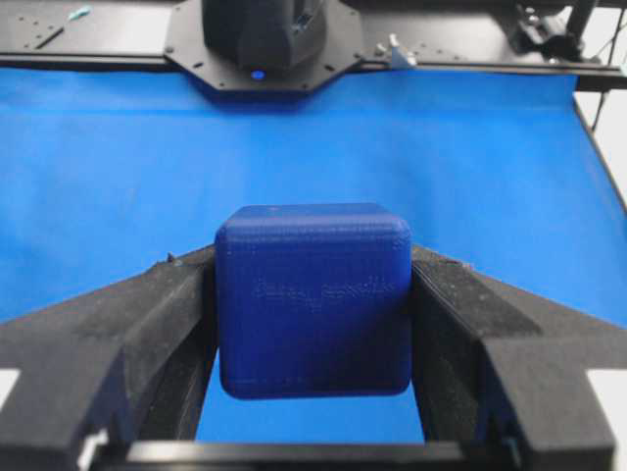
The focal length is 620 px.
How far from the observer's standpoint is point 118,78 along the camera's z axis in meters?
0.607

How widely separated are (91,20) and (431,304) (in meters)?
0.668

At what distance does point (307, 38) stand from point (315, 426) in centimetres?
36.9

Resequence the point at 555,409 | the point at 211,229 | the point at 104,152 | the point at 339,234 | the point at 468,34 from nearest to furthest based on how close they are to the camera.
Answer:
the point at 555,409 < the point at 339,234 < the point at 211,229 < the point at 104,152 < the point at 468,34

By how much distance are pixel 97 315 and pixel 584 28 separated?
2.386ft

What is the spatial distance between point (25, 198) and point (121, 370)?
46.6cm

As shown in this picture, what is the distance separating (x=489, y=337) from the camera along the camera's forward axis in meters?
0.096

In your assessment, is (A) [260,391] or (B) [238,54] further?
(B) [238,54]

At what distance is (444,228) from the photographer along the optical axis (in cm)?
51.2

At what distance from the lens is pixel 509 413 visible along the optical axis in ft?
0.285

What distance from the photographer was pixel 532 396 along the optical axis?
87 millimetres

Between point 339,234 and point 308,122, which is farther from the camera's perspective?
point 308,122

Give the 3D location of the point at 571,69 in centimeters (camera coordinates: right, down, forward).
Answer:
(27.8, -16.7, 64.2)

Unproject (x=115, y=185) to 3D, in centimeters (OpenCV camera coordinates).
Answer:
(-15.8, -3.8, 52.6)

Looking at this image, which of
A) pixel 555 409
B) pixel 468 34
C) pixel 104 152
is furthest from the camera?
pixel 468 34

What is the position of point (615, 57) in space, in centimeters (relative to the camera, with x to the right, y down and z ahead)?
(34.4, -19.1, 68.1)

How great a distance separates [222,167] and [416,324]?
0.419 m

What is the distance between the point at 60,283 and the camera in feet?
1.515

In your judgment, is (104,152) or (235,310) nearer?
(235,310)

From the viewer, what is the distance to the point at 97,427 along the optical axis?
8.8 cm

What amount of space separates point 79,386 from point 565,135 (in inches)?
23.21

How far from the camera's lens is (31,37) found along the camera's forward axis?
0.658m

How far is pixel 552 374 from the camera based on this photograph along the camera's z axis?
88 mm
